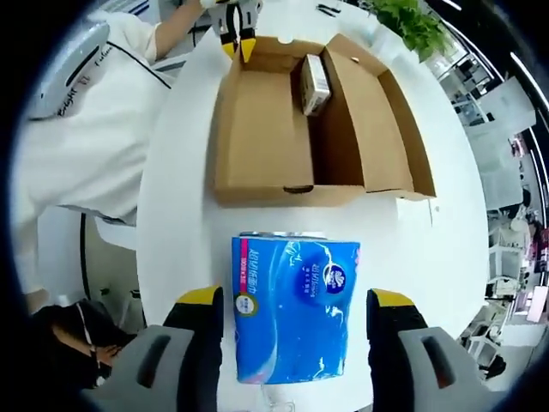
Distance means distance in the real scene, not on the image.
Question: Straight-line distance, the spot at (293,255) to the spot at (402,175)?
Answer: 9.2 in or so.

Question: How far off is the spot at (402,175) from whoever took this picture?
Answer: Close to 9.6 in.

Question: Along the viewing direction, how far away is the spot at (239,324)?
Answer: That's 4.2 in.

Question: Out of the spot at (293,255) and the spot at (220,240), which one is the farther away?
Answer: Looks like the spot at (220,240).

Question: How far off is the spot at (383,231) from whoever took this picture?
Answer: Its depth is about 11.3 in.

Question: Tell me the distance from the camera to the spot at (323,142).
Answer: Depth: 10.8 in.

